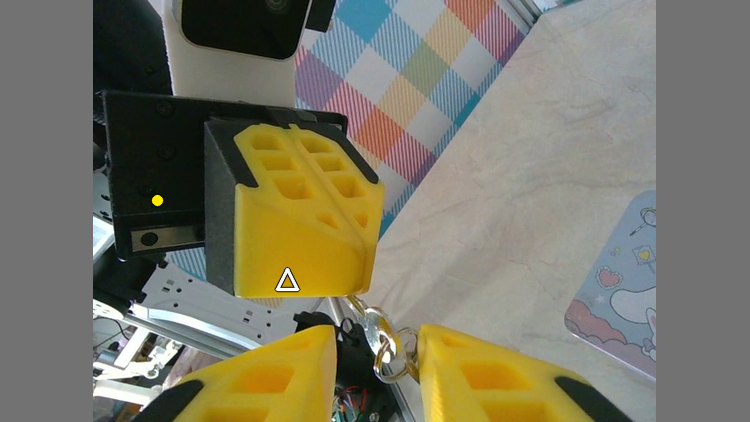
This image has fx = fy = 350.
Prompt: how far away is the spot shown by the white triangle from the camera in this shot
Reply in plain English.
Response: Its depth is about 9.6 centimetres.

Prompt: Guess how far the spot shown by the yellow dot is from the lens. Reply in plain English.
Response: Its depth is about 12.8 centimetres.

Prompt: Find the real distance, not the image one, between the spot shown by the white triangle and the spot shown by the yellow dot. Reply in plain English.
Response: I'd say 6.9 centimetres.

